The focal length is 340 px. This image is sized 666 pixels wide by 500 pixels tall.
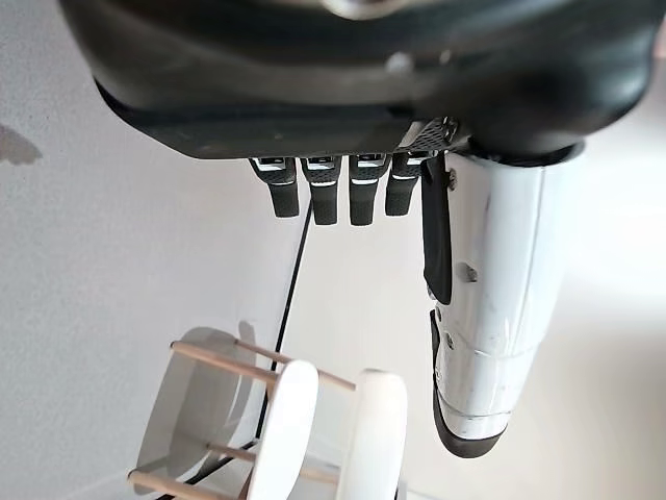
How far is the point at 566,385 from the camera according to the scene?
1127mm

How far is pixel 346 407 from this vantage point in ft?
4.371

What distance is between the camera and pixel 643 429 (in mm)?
1067

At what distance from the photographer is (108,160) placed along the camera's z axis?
2.205 ft

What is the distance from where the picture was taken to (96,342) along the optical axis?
71.1 centimetres

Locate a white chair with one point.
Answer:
(313, 418)

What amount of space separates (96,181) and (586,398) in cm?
150.1

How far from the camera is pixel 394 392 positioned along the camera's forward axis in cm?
87.0

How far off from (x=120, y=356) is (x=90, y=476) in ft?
0.863

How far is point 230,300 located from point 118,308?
433 mm

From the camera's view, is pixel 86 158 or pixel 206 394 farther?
pixel 206 394

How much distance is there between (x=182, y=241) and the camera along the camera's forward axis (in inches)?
35.49

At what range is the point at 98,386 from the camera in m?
0.731

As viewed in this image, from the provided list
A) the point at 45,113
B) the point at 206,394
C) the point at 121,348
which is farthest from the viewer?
the point at 206,394

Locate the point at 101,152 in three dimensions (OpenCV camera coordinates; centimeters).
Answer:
(-46.7, -18.0, 65.6)

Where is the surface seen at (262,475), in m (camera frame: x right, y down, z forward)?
(-0.177, 0.519, 0.759)

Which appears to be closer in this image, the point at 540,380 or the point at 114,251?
the point at 114,251

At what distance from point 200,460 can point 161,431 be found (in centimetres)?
27.9
